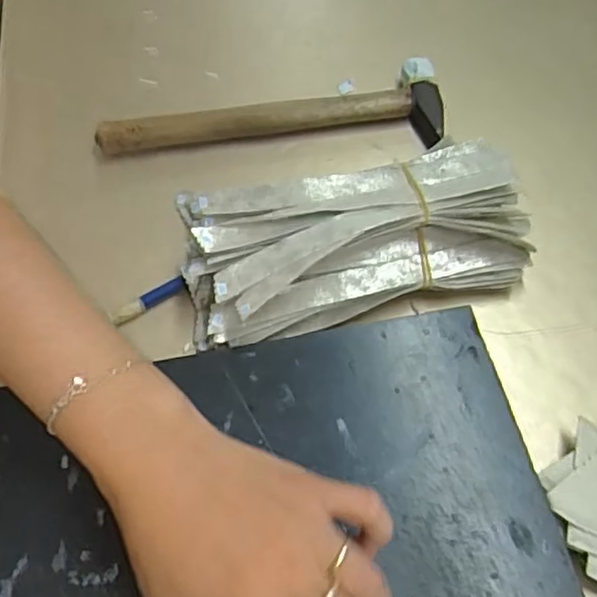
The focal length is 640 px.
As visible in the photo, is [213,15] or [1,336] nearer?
[1,336]

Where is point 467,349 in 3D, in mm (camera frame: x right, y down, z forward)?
(97, 29, 366)

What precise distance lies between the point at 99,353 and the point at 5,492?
0.10 m

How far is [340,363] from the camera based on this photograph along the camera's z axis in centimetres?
36.0

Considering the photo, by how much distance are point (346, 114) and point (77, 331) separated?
27.7 cm

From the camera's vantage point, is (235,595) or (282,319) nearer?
(235,595)

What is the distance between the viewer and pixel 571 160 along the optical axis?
1.563 feet

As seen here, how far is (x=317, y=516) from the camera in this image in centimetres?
27.0

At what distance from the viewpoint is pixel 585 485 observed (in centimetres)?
33.1

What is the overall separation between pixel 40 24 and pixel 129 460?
416 mm

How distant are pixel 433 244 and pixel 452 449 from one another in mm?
131

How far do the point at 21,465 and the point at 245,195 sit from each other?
200 millimetres

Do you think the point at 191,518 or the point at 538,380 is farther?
the point at 538,380

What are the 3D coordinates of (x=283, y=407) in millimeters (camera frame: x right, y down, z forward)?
(-8, 59, 348)

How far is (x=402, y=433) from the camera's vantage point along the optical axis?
34.2cm

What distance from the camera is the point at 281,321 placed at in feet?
1.25

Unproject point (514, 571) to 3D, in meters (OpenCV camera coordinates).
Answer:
(0.104, 0.132, 0.307)

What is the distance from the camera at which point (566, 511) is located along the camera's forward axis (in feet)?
1.06

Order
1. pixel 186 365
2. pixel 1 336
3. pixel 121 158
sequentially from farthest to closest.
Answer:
pixel 121 158
pixel 186 365
pixel 1 336

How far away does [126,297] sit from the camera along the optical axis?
39.6cm

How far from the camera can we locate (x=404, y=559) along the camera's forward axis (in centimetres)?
30.9

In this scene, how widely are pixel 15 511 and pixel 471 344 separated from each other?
0.850 ft

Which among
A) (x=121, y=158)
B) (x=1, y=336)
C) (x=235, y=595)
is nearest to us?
(x=235, y=595)
